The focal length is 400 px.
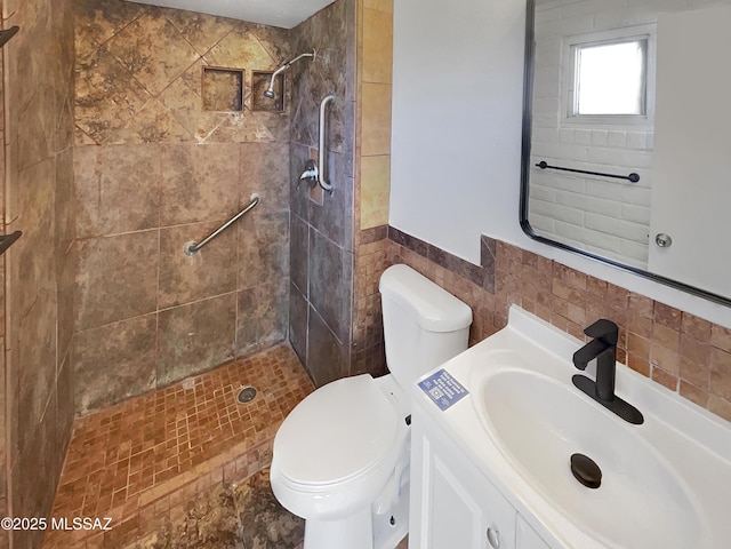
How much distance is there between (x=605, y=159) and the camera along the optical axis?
3.09 feet

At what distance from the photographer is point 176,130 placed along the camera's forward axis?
2041mm

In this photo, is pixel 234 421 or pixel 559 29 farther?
pixel 234 421

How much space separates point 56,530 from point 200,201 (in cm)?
154

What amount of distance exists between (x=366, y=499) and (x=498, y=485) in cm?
66

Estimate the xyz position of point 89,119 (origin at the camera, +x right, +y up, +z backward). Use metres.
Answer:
(-1.27, 0.71, -1.83)

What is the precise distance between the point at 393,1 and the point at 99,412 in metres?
2.41

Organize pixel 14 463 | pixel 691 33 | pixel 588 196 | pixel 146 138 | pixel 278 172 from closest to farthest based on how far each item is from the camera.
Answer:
pixel 691 33 < pixel 588 196 < pixel 14 463 < pixel 146 138 < pixel 278 172

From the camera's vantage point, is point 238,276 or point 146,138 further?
point 238,276

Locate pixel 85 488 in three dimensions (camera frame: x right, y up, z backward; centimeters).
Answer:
(-115, -88, -164)

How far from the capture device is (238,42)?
2.11m

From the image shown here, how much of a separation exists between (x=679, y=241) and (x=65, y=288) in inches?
86.3

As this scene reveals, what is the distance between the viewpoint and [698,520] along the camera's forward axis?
667 mm

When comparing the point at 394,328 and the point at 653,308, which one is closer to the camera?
the point at 653,308

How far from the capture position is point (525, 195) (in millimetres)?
1119

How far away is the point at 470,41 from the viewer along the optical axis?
1.26 metres

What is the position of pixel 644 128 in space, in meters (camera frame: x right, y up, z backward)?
(0.60, 0.31, -0.85)

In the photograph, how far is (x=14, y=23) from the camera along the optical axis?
1131mm

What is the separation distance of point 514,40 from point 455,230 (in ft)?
1.93

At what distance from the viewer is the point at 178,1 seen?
5.99ft

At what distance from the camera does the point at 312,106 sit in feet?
6.70

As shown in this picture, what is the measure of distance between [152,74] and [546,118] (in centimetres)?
183

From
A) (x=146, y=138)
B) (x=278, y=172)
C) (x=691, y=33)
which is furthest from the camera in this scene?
(x=278, y=172)
